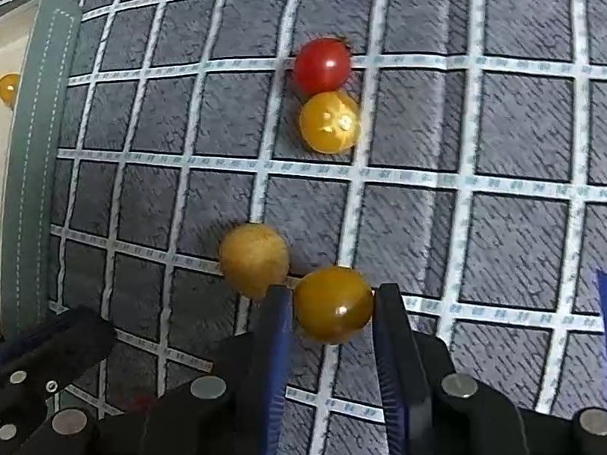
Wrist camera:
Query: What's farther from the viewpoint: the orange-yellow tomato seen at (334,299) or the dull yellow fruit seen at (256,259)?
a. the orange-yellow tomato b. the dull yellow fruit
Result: b
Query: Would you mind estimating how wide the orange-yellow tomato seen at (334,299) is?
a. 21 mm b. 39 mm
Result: a
